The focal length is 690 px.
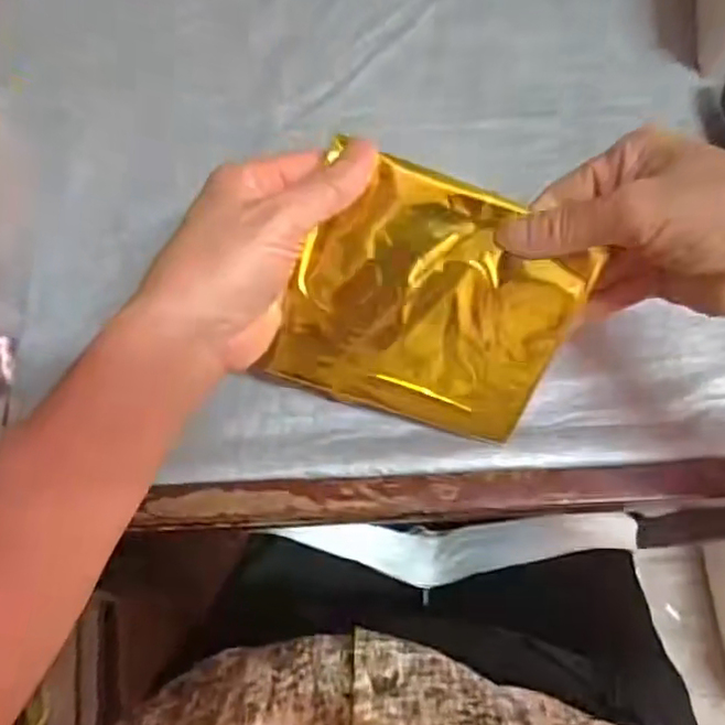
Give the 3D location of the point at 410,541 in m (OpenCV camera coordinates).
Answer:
(0.041, 0.153, 0.586)

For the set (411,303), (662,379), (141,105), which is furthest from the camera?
(141,105)

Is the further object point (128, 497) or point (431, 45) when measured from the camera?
point (431, 45)

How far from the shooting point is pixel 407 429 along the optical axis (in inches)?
15.32

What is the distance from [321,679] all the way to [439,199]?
0.24 meters

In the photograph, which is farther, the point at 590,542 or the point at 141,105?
the point at 590,542

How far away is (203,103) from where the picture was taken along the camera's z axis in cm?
46.1

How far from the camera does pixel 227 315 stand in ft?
0.98

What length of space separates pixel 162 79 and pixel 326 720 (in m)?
0.40

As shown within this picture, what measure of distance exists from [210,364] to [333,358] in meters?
0.07

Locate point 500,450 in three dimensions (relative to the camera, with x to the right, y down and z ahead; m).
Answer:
(0.078, 0.049, 0.386)

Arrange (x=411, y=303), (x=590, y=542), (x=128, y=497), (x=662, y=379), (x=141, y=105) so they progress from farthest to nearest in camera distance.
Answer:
(x=590, y=542)
(x=141, y=105)
(x=662, y=379)
(x=411, y=303)
(x=128, y=497)

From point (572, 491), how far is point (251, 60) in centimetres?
35.2

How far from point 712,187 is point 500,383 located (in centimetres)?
13.4

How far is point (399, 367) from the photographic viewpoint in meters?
0.36

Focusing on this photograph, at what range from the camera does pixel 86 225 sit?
433mm

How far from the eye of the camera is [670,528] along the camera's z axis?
1.04m

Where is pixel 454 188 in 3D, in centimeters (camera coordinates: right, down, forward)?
(4.5, -8.4, 33.3)

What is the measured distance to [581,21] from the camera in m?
0.50

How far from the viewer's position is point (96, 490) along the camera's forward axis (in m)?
0.29

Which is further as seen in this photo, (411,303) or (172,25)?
(172,25)

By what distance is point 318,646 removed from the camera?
36.0cm

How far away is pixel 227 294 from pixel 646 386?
0.816ft
